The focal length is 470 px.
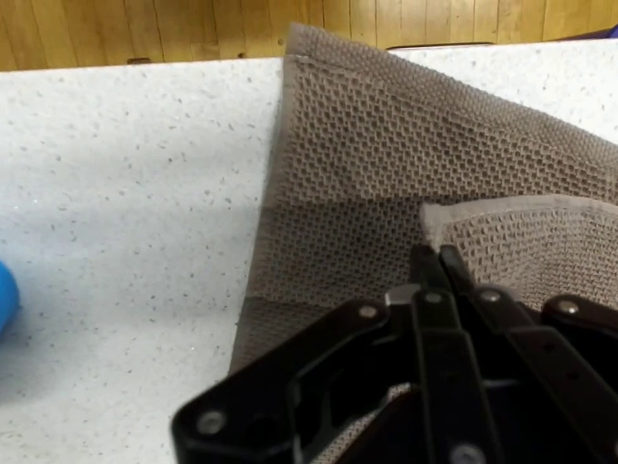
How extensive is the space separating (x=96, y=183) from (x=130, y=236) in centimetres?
3.3

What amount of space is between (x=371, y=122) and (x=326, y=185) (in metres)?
0.043

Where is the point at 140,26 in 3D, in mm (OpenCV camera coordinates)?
(-354, -434, 1022)

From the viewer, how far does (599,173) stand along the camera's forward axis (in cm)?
27.2

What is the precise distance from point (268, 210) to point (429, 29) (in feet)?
3.107

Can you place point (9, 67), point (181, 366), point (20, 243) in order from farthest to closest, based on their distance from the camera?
point (9, 67)
point (181, 366)
point (20, 243)

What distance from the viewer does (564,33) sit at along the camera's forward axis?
1065 millimetres

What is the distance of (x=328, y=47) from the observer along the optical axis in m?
0.238

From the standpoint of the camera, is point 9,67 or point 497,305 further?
point 9,67

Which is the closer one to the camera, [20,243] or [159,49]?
[20,243]

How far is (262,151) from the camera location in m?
0.262

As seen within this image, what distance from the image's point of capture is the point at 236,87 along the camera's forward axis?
24.9cm

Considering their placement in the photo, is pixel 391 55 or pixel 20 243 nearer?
pixel 391 55

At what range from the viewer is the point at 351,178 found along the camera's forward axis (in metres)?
0.268

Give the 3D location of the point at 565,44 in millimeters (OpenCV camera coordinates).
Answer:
(146, -107, 254)

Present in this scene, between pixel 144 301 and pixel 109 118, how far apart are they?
10.7 centimetres

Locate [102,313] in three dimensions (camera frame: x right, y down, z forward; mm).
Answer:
(-121, 48, 289)

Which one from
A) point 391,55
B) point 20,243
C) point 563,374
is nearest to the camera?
point 563,374

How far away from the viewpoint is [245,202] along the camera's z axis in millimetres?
272

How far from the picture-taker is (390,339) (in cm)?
11.7

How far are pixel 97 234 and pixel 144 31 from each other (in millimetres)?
897

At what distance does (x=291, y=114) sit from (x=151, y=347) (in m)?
0.167

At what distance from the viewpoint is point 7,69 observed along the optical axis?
1039 mm
